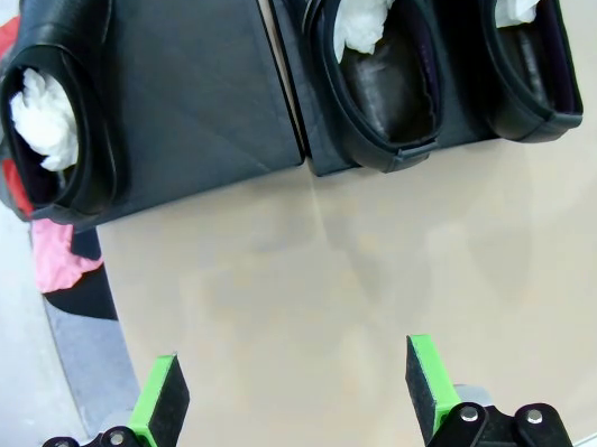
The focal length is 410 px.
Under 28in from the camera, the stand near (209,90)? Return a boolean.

true

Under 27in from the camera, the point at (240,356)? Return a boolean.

true

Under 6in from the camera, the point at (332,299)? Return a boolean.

false

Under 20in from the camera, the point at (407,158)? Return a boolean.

true

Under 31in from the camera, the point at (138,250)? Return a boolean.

true

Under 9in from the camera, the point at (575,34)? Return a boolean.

false

